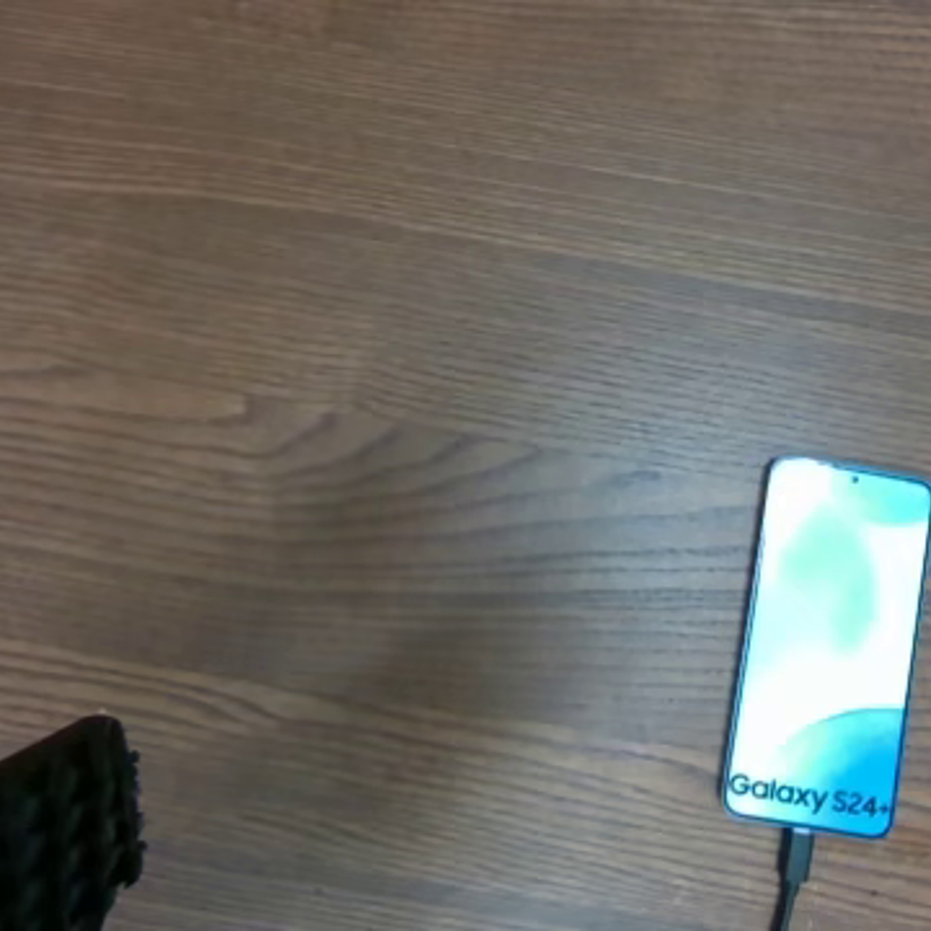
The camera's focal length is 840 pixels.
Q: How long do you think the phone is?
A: 0.156 m.
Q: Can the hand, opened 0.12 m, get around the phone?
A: Yes.
